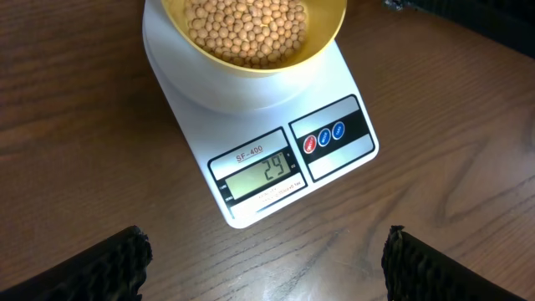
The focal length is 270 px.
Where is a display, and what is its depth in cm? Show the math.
Location: (270, 168)
Opposite edges: (229, 189), (286, 161)
Apparent span = √((286 - 229)² + (189 - 161)²) = 64 px
Actual span ≈ 5.2 cm
Distance = focal length × actual span / apparent span = 270 × 5.2 / 64 = 21.9 cm
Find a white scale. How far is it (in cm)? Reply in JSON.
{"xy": [277, 129], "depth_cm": 22.5}
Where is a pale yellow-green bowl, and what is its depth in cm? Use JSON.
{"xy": [318, 12], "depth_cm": 20.2}
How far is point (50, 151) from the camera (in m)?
0.211
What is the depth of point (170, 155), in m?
0.229
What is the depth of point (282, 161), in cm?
22.7
